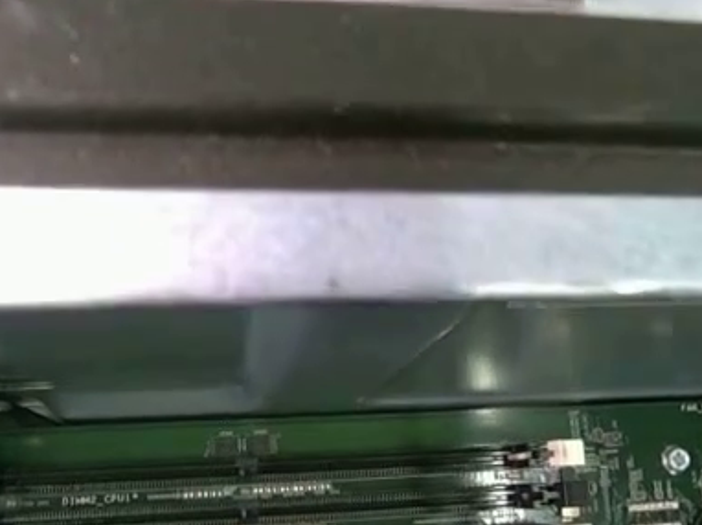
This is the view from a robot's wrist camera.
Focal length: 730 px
lens-to-spot at pixel (607, 206) distance (inches): 1.8
lens-to-spot at pixel (441, 380) distance (inches): 6.0
lens-to-spot at pixel (605, 404) distance (inches): 7.7
lens-to-spot at pixel (261, 454) distance (inches): 7.1
lens-to-spot at pixel (17, 450) distance (inches): 6.7
lens-to-spot at pixel (493, 33) distance (inches): 1.8
